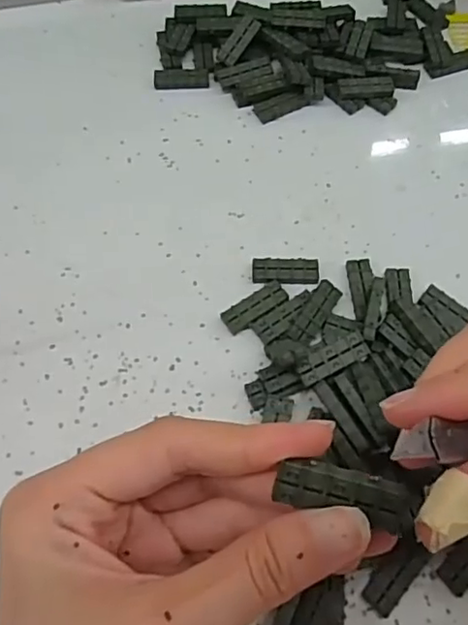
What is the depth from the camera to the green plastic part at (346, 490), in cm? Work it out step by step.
Opposite edges: (276, 476), (415, 513)
True span across the view ≈ 3.5 cm
Span in pixels = sqrt((415 - 276)^2 + (513 - 476)^2) = 144 px
Focal length ≈ 600 px
Depth = focal length * true span / span in pixels = 600 * 3.5 / 144 = 14.6 cm
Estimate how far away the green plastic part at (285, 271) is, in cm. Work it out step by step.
Opposite edges: (251, 271), (319, 271)
True span across the view ≈ 3.3 cm
Span in pixels = 319 - 251 = 68 px
Depth = focal length * true span / span in pixels = 600 * 3.3 / 68 = 29.1 cm
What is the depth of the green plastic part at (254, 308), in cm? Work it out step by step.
Opposite edges: (226, 327), (284, 290)
True span across the view ≈ 3.2 cm
Span in pixels = sqrt((284 - 226)^2 + (327 - 290)^2) = 69 px
Depth = focal length * true span / span in pixels = 600 * 3.2 / 69 = 27.8 cm
